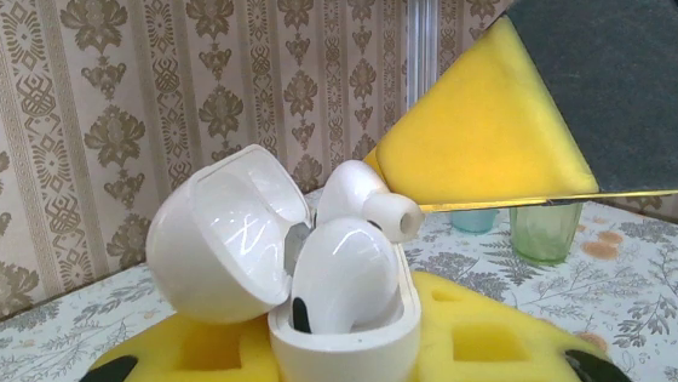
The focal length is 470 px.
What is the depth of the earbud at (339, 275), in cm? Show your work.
Physical span ≈ 1.4 cm
Endpoints: (293, 275), (397, 275)
Span in the image = 397 − 293 = 104 px
Distance = focal length × physical span / span in the image = 470 × 1.4 / 104 = 6.3 cm
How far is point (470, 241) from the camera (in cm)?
60.0
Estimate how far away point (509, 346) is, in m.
0.067
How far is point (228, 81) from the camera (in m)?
0.643
